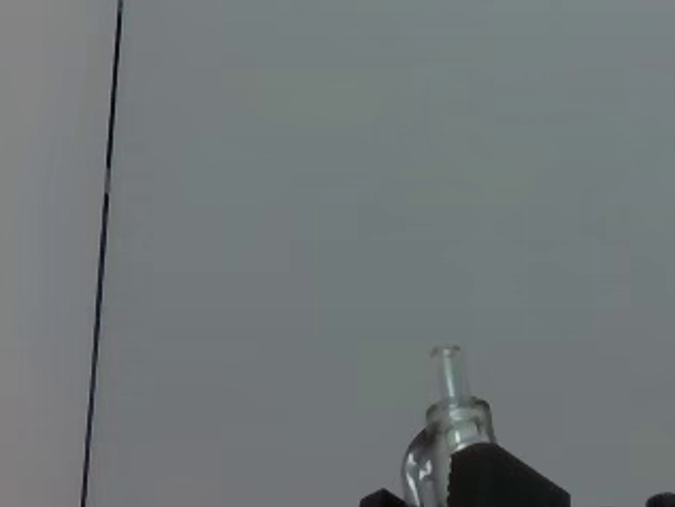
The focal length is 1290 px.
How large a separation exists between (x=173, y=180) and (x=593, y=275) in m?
0.241

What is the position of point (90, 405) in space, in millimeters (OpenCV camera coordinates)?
(-142, 88, 745)

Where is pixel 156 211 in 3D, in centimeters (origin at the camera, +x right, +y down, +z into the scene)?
(-10.6, -2.4, 75.5)

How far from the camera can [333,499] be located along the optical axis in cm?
71.1

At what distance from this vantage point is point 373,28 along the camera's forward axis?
749mm

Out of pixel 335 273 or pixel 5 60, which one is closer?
pixel 5 60

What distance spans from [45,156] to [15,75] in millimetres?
52

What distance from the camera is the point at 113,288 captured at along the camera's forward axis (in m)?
0.753

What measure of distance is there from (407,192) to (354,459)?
149mm

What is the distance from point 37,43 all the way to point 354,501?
29.9cm

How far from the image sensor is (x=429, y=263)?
72.0cm

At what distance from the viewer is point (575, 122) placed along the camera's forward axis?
0.717 metres

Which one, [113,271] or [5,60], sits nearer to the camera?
[5,60]

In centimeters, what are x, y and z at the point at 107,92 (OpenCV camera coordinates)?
(-13.8, -9.7, 76.8)

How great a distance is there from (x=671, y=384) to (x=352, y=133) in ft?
0.704

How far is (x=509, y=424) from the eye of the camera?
69.9cm

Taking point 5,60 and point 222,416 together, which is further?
point 222,416

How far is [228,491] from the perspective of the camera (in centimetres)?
72.3

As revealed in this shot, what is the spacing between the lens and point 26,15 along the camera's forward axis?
0.671m

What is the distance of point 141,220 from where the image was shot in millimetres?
756

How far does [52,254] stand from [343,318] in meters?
0.165
